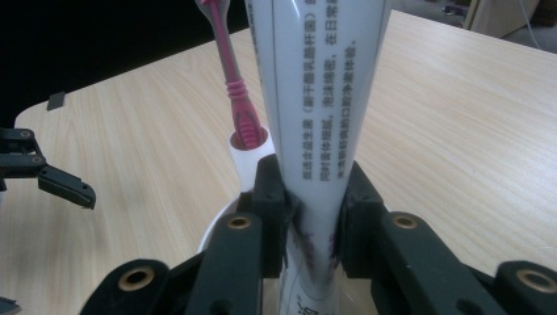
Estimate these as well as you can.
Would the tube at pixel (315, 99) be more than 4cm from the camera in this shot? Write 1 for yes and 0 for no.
1
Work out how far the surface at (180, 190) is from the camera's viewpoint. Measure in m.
Around 0.258m.
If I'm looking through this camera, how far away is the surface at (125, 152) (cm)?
Its depth is about 30.7cm.
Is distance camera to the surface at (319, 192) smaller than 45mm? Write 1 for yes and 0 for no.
0
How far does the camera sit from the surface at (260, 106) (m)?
Somewhere near 0.334m.
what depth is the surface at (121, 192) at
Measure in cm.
26.6cm, roughly.
